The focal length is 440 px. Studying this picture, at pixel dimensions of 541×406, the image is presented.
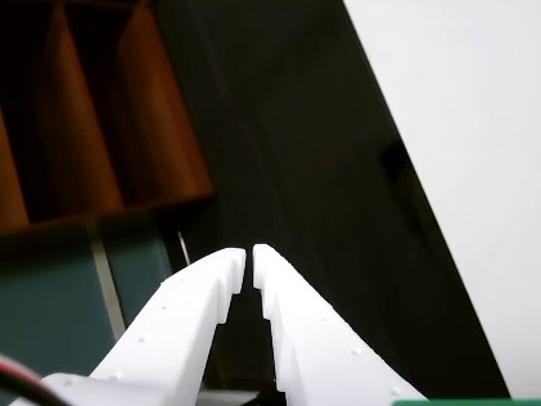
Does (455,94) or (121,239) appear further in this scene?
(121,239)

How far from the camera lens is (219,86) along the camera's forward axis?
1675mm

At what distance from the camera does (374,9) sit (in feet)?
1.154

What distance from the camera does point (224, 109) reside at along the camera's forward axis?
1671mm

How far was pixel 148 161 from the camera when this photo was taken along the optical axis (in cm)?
195.8

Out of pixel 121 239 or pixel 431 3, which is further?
pixel 121 239

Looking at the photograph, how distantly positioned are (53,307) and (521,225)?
1.796 metres

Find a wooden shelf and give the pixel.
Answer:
(13,112)

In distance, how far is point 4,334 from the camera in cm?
160.8

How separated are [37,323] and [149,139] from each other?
2.878ft

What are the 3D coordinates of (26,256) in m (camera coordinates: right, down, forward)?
(-0.969, 0.213, 1.699)

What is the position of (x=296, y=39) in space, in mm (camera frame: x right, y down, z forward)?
(77, -497, 1361)

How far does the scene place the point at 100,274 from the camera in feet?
6.076

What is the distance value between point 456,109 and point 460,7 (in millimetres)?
67

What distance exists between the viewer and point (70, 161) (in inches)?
69.99

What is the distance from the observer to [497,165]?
30.4 cm

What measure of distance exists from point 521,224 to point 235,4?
1.461 m

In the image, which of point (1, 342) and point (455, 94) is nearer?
point (455, 94)
